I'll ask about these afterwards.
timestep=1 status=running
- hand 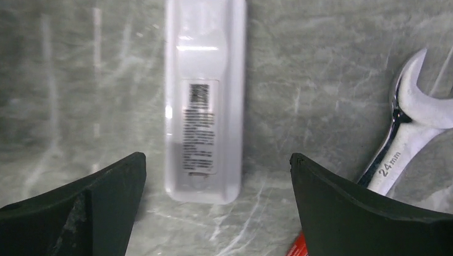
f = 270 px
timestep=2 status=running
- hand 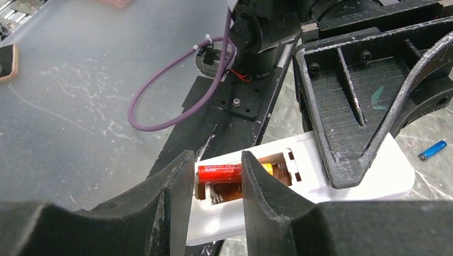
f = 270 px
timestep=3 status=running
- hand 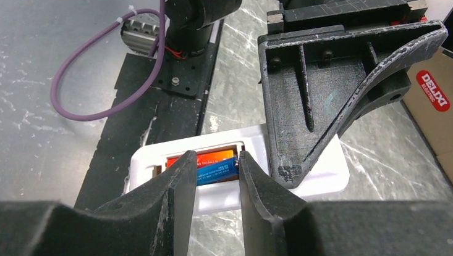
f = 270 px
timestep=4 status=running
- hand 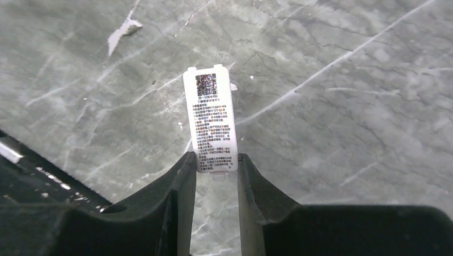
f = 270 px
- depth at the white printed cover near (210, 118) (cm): 14.0
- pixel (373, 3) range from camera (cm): 16.2
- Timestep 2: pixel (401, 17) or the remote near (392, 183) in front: remote near (392, 183)
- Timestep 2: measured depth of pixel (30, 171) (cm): 36.9
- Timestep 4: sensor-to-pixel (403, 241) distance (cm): 3.1
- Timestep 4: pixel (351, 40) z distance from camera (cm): 16.9
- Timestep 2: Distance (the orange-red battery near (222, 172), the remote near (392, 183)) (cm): 8.6
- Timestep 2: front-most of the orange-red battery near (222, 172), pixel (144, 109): orange-red battery near (222, 172)
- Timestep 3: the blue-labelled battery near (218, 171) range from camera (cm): 15.3
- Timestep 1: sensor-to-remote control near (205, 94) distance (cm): 16.1
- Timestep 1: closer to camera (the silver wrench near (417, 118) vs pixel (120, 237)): pixel (120, 237)
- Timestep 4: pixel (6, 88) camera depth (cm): 20.5
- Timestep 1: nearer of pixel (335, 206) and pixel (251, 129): pixel (335, 206)
